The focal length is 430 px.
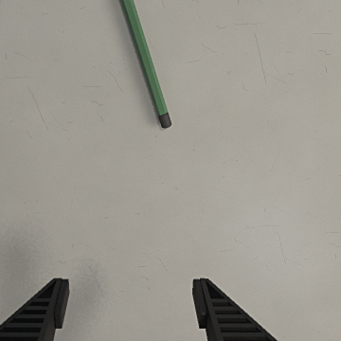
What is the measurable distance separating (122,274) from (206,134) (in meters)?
0.19

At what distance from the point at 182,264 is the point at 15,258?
0.19 meters

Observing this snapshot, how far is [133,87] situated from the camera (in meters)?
0.40

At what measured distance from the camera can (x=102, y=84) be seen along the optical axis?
39.6 centimetres

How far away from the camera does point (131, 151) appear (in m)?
0.42

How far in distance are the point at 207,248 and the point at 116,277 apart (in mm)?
107

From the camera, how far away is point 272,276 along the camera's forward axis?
497mm

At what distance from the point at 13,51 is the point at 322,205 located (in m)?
0.34

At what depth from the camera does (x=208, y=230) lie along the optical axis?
468mm

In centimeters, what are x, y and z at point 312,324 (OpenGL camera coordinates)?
(16.9, -18.3, -53.0)

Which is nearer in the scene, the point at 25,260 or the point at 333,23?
the point at 333,23

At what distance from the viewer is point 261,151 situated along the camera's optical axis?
433mm

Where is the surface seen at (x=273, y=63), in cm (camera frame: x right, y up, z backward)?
(9.2, 9.6, -39.7)

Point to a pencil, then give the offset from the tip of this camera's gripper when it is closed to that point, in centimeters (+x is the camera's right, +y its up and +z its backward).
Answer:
[146, 62], offset (-0.8, 13.5, -23.3)

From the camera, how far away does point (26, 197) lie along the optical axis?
1.445 feet

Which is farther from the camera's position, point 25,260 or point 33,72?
point 25,260

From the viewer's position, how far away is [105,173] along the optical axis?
1.422ft
